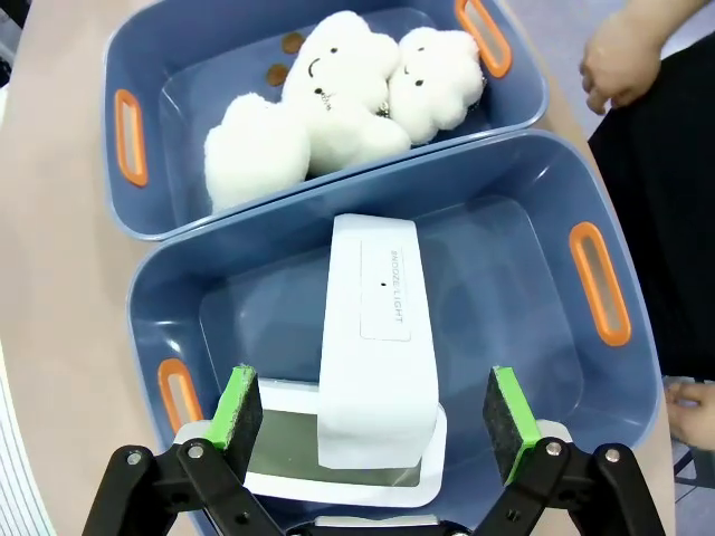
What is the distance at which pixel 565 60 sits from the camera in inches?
46.06

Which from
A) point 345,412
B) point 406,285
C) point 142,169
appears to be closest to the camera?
point 345,412

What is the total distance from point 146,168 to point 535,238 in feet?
0.949

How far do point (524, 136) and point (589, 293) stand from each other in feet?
0.363

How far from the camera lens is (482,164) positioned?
0.752 feet

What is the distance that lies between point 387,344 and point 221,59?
11.47 inches

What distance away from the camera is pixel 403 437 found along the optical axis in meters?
0.167

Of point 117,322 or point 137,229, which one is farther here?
point 117,322

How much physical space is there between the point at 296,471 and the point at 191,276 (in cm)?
13.6

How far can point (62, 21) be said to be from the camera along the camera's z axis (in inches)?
14.47

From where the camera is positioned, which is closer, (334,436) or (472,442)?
(334,436)

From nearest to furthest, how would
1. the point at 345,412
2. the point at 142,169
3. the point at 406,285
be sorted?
the point at 345,412, the point at 406,285, the point at 142,169

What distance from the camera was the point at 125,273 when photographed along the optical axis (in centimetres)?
29.8

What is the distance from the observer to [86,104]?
0.334 metres

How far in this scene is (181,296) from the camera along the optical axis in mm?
242

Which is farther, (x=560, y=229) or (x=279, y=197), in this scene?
(x=560, y=229)

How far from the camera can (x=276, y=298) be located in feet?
0.921

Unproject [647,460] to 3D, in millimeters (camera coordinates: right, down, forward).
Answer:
(243, 158, 260)

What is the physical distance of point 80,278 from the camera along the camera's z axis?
29.9 centimetres

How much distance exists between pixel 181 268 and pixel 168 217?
0.069 m

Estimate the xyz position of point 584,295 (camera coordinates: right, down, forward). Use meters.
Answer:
(0.152, 0.013, 0.250)

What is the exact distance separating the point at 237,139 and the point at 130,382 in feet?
0.688

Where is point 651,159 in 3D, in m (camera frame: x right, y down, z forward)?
(0.273, -0.110, 0.303)
